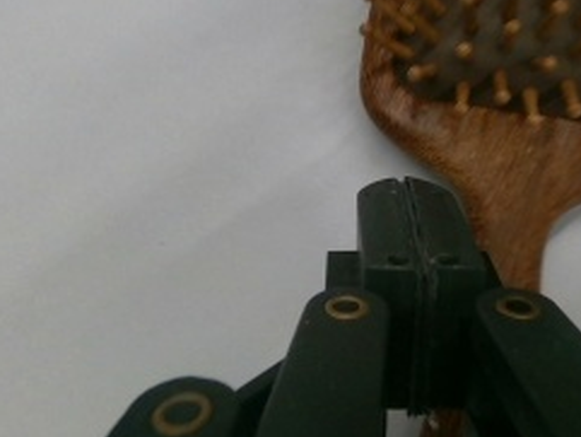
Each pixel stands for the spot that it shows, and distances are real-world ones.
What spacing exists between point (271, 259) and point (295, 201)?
0.053 ft

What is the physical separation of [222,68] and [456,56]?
0.08 metres

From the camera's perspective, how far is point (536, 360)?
0.194 feet

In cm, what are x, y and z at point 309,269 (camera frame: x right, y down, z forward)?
(0.5, 1.3, 13.3)

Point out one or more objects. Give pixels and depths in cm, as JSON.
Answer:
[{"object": "brush handle", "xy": [521, 204], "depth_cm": 9.6}]

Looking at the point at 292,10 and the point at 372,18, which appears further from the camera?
the point at 292,10

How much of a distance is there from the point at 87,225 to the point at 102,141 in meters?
0.02

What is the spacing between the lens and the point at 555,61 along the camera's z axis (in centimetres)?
9.1

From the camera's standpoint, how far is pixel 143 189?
14.7 centimetres

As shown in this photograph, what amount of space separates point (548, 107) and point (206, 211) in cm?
8.7

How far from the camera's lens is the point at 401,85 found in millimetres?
105

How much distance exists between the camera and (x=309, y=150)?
141mm

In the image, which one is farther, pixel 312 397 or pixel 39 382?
pixel 39 382

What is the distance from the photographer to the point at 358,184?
13.6 cm

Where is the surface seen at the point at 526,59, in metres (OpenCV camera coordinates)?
(0.044, -0.030, 0.093)

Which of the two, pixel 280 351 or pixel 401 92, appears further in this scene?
pixel 280 351

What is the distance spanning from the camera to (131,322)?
13.8cm

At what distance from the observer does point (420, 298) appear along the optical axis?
0.253 ft
